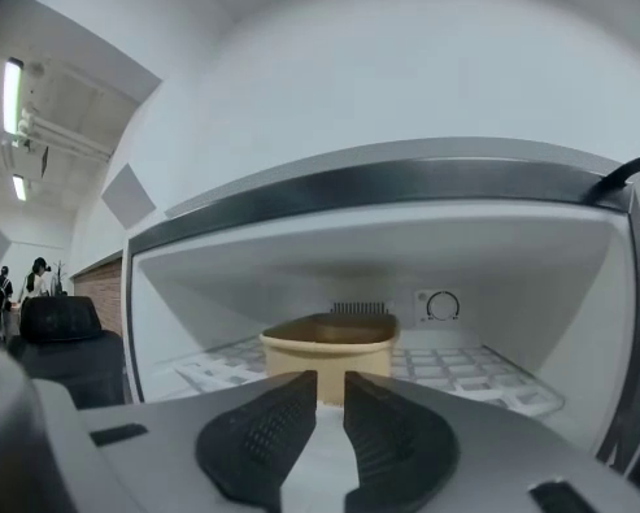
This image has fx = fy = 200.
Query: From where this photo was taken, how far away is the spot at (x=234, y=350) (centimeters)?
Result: approx. 24 centimeters
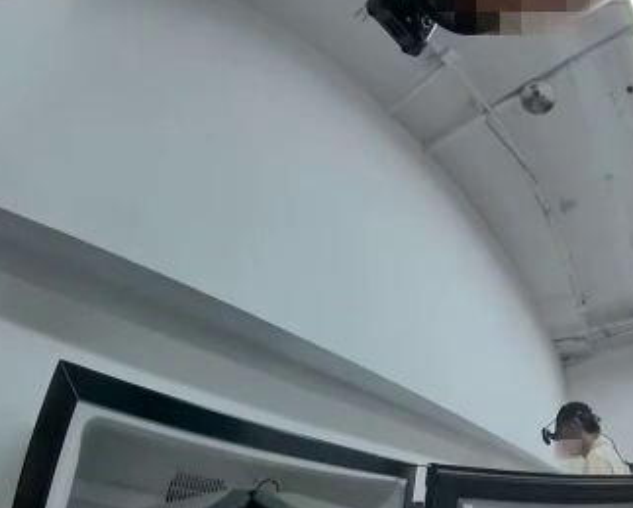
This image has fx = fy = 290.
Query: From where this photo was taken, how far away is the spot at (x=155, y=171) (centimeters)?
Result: approx. 61 centimeters
